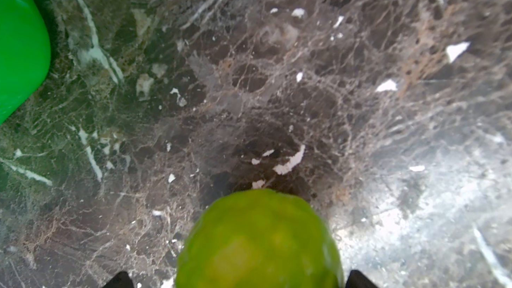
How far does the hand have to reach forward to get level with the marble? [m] ~0.072 meters
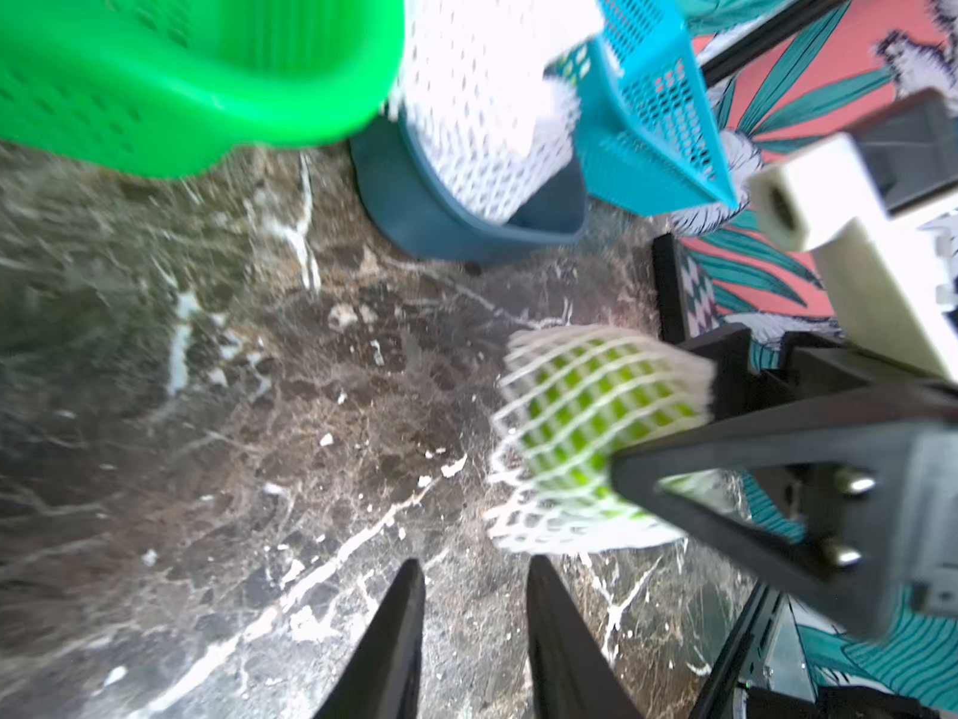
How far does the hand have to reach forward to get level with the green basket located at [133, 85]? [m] ~0.033 meters
